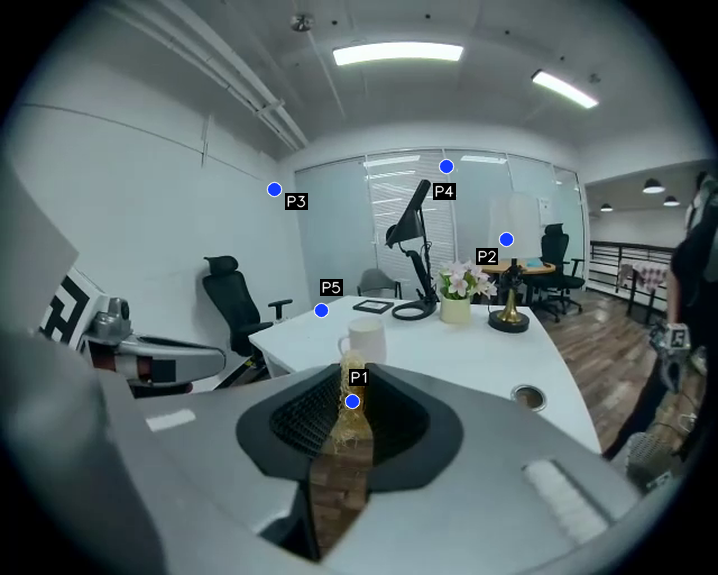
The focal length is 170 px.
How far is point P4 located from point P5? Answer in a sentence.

I'd say 250.4 centimetres.

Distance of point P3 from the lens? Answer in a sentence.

I'd say 208.5 centimetres.

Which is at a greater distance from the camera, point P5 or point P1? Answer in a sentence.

I think point P5.

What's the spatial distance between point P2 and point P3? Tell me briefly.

Approximately 260.8 centimetres.

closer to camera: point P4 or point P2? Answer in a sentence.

Point P2 is in front.

